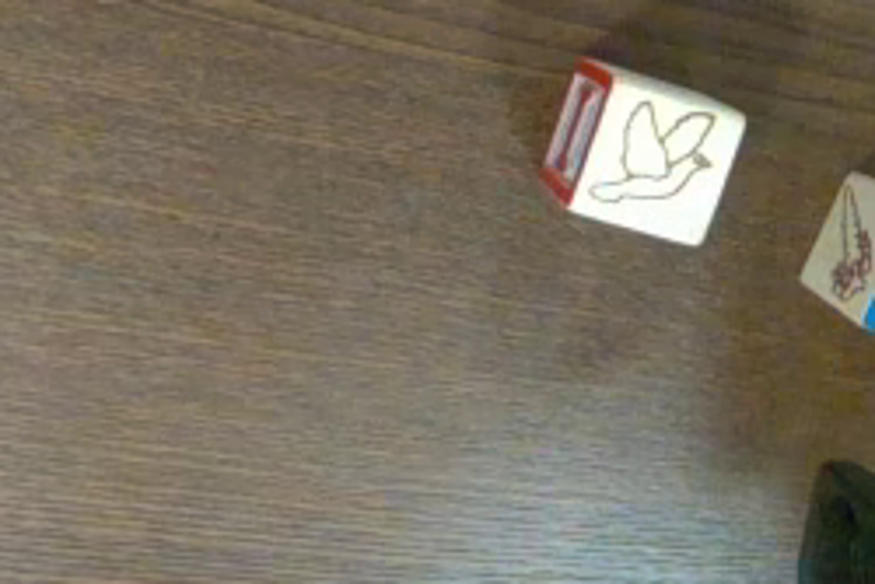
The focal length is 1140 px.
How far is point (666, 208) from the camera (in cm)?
23.8
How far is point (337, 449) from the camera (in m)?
0.27
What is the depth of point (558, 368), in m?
0.28
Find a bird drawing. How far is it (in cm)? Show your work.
Pixel: (659, 159)
Edges: (623, 151), (710, 166)
Size in pixels = sqrt((710 - 623)^2 + (166 - 151)^2) = 88 px
Physical size ≈ 1.9 cm
Depth = focal length * physical size / size in pixels = 1140 * 1.9 / 88 = 24.6 cm
